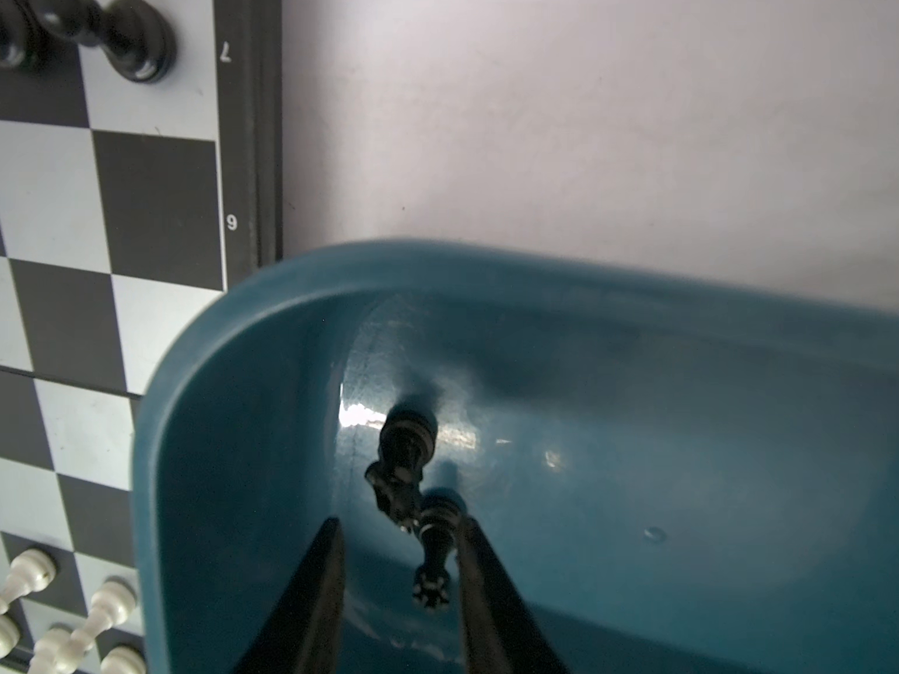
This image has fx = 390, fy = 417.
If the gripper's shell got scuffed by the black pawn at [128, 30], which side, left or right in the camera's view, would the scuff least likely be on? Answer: Right
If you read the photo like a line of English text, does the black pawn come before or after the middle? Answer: Before
